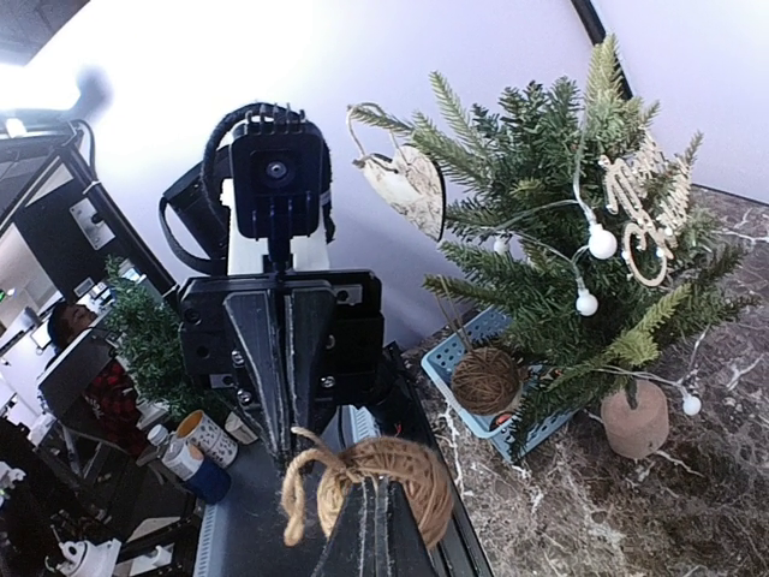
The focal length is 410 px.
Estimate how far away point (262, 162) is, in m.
0.148
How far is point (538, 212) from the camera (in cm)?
26.1
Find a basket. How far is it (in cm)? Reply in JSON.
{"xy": [439, 363], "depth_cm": 62.2}
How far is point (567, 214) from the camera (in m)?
0.264
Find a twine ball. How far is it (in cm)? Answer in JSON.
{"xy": [487, 378], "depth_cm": 29.0}
